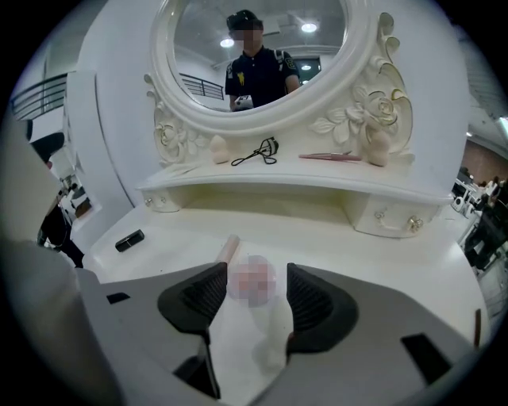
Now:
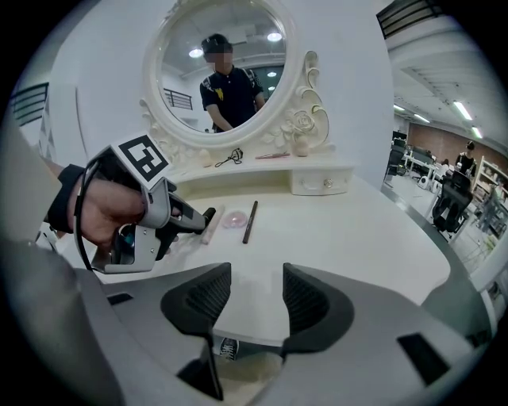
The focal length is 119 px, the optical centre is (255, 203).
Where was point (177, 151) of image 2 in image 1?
[185, 138]
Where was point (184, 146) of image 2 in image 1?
[193, 131]
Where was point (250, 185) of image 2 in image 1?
[284, 197]
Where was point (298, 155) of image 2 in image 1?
[372, 163]
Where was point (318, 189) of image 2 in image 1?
[397, 230]
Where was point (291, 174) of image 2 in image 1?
[366, 199]
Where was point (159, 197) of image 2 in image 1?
moved
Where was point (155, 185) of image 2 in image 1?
moved
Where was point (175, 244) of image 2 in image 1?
hidden
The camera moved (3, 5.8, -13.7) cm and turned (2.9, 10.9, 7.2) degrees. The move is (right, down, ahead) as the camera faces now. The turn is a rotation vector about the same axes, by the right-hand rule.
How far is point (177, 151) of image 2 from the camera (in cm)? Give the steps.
In image 1: (185, 138)
Lens distortion: too large to triangulate
Estimated depth ≈ 38.1 cm
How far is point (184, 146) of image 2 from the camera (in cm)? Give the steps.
In image 1: (193, 131)
Lens distortion: too large to triangulate
Estimated depth ≈ 37.2 cm
